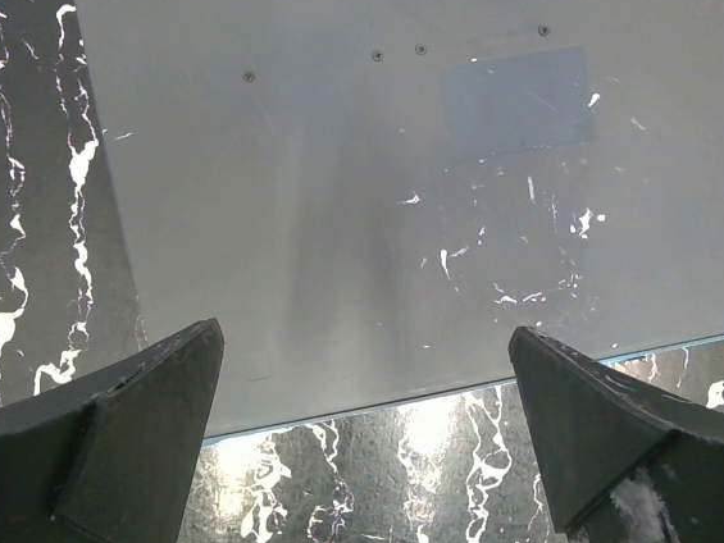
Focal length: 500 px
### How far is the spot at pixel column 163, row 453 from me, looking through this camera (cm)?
About 11 cm.

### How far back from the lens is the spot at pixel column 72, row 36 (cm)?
Close to 30 cm.

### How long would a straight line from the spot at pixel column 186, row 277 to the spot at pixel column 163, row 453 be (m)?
0.17 m

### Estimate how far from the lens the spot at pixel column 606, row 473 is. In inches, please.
4 in, roughly.

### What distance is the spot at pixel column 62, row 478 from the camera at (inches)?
3 in.

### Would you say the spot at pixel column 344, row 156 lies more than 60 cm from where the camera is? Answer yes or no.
No

